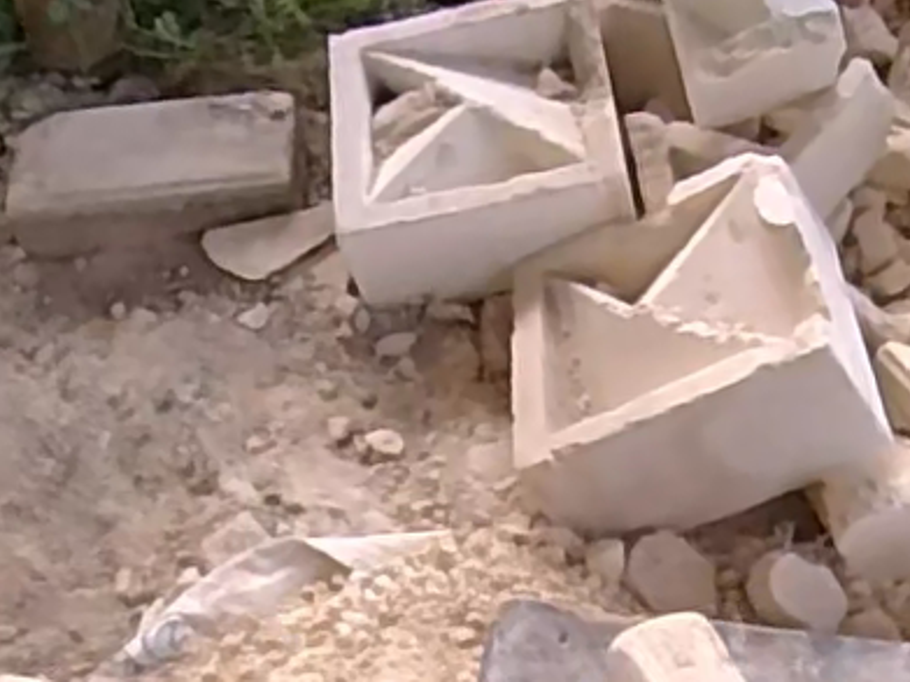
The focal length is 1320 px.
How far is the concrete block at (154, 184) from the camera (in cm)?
101.4
